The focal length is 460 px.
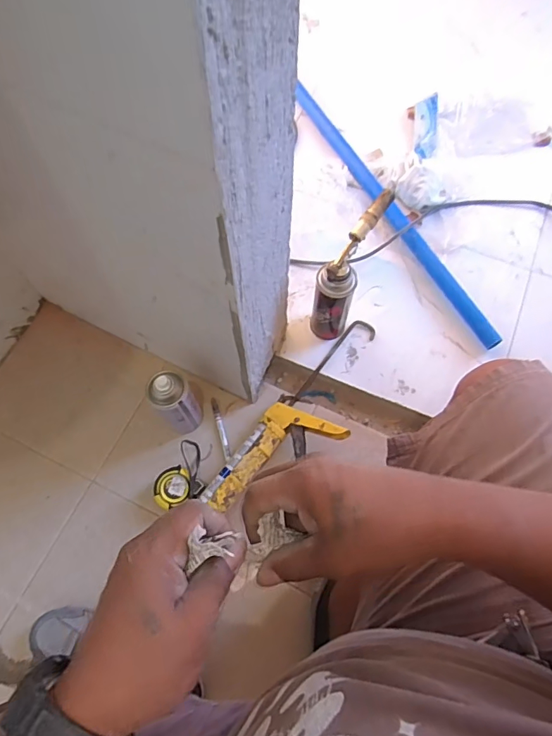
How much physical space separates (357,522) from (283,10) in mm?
371

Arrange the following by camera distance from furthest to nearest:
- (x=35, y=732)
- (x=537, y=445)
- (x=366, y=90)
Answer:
(x=366, y=90), (x=537, y=445), (x=35, y=732)

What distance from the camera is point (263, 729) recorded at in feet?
0.937

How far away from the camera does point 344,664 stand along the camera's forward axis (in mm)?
295

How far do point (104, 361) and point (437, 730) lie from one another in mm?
788

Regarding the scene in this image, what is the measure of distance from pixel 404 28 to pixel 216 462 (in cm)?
127.9

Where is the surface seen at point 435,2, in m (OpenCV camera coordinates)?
(0.457, -1.042, 1.305)

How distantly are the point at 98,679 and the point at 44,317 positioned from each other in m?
0.821

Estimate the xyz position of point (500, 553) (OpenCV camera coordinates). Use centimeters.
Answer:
(13.2, 10.9, 26.9)

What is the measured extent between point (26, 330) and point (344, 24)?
1146 millimetres

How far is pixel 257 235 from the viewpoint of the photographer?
494 mm

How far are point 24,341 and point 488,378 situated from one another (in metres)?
0.834

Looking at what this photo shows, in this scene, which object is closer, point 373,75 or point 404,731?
point 404,731

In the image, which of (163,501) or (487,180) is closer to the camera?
(163,501)

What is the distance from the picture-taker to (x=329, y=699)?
0.879 feet

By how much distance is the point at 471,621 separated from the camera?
1.313ft

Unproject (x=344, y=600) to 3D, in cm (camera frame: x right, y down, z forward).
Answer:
(9.0, 30.3, 59.7)

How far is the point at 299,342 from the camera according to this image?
87.6cm

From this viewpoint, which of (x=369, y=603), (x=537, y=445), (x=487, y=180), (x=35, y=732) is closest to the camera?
(x=35, y=732)

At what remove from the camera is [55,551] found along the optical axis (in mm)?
768

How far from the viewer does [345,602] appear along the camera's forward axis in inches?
23.46

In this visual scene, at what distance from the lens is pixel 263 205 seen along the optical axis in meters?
0.471

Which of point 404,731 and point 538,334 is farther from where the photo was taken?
point 538,334
